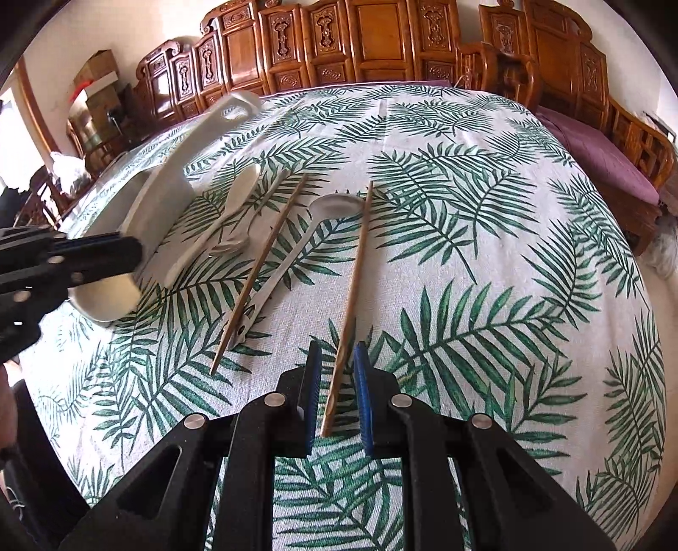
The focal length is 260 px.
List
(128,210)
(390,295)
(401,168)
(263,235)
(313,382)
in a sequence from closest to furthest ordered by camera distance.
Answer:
1. (313,382)
2. (390,295)
3. (263,235)
4. (401,168)
5. (128,210)

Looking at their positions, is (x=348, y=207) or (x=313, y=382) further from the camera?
(x=348, y=207)

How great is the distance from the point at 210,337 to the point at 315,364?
100 millimetres

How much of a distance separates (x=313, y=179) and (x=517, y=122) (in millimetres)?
385

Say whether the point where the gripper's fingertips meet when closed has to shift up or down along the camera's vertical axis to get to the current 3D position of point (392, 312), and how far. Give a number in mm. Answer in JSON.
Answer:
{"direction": "up", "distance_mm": 21}

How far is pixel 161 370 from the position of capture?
153 millimetres

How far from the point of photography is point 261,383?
140mm

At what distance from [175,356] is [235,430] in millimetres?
131

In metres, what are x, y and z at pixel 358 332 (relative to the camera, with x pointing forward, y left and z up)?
(0.151, -0.012, -0.027)

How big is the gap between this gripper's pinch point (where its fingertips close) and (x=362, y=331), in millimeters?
27

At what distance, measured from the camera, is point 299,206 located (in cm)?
22.6

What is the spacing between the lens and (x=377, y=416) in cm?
7.4

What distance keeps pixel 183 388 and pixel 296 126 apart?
387 millimetres

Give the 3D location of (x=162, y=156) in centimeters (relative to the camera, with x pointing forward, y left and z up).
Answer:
(45.2, 40.5, 30.1)

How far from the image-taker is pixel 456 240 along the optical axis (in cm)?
17.7

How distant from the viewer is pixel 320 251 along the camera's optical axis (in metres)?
0.191

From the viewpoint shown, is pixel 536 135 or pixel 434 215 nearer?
pixel 434 215

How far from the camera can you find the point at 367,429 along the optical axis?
0.233 ft

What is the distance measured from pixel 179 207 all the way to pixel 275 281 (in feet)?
0.604

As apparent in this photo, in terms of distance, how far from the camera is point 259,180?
26.7cm

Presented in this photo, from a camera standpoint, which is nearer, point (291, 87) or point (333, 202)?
point (333, 202)

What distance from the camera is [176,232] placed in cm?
24.5

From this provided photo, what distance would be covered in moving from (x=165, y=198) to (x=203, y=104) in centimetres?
144.7

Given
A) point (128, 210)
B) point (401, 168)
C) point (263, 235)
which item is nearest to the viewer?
point (263, 235)

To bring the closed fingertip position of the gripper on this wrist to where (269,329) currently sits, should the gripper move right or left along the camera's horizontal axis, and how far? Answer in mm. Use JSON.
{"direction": "left", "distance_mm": 44}

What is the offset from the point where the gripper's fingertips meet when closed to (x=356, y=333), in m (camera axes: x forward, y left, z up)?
(0.021, -0.010, 0.009)

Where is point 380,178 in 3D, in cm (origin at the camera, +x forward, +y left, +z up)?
(23.4, -4.2, 10.4)
